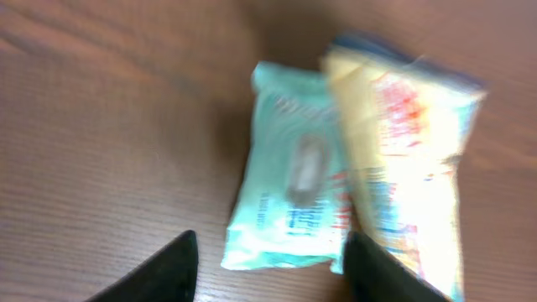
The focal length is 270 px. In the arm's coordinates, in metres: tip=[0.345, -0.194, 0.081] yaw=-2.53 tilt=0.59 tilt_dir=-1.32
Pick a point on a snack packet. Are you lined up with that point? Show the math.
Snack packet: at (289, 226)
Going straight down, the gripper lands at: (241, 218)
Gap right in the image ~ 0.027 m
Gap up in the image ~ -0.004 m
Image right, in the arm's axes = (cos(yaw), sin(yaw)) = (cos(-2.53), sin(-2.53)) = (-0.819, -0.574)
Image up, in the arm's axes = (-sin(yaw), cos(yaw)) = (0.574, -0.819)
Move = gap right * image right + gap up * image up = 0.027 * (-0.819, -0.574) + (-0.004) * (0.574, -0.819) = (-0.024, -0.012) m
New position = tip + move = (0.345, -0.194) + (-0.024, -0.012) = (0.321, -0.206) m
Length of the move = sqrt((-0.024)**2 + (-0.012)**2) = 0.027 m
Lined up (within 0.02 m)? 0.027 >= 0.02, so no
